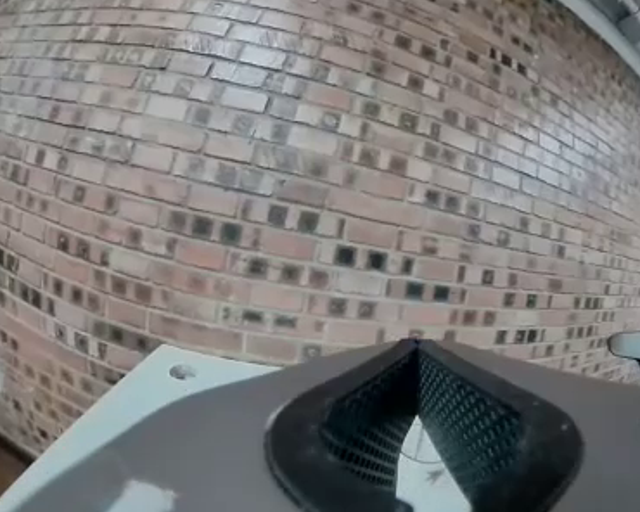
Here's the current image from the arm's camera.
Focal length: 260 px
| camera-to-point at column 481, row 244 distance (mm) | 615 |
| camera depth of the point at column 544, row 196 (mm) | 602 |
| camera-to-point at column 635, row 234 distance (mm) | 627 |
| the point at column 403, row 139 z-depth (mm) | 581 |
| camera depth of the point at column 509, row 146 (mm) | 584 |
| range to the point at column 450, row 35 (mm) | 544 |
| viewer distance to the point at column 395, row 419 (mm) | 95 |
